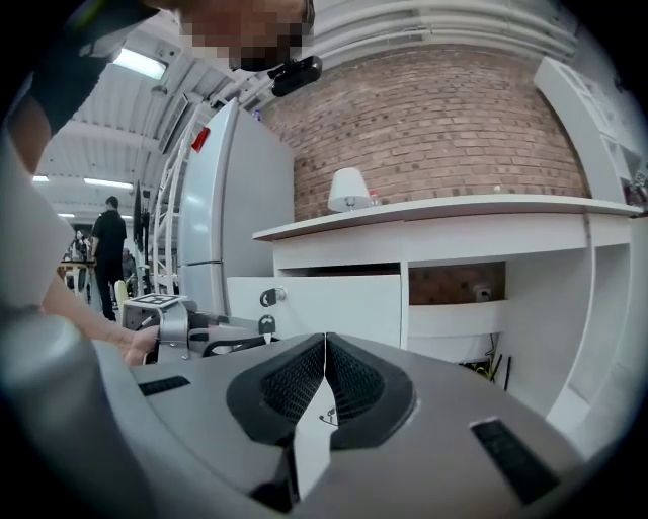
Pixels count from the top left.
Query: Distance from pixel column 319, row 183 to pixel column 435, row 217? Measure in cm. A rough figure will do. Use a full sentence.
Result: Between pixel column 435, row 217 and pixel column 319, row 183, the distance is 86cm.
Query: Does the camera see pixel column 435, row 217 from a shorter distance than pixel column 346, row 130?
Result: Yes
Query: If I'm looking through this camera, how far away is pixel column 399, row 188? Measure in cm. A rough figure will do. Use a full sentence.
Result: Pixel column 399, row 188 lies at roughly 73cm from the camera.
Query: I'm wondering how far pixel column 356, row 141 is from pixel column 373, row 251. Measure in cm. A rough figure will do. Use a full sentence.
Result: Between pixel column 373, row 251 and pixel column 356, row 141, the distance is 92cm.
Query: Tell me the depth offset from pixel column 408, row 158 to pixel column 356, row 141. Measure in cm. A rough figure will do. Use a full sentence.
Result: The extra depth of pixel column 356, row 141 over pixel column 408, row 158 is 13cm.
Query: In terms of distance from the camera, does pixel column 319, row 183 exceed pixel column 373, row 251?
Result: Yes
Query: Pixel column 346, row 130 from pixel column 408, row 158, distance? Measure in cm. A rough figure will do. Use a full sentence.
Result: The distance of pixel column 346, row 130 from pixel column 408, row 158 is about 47cm.
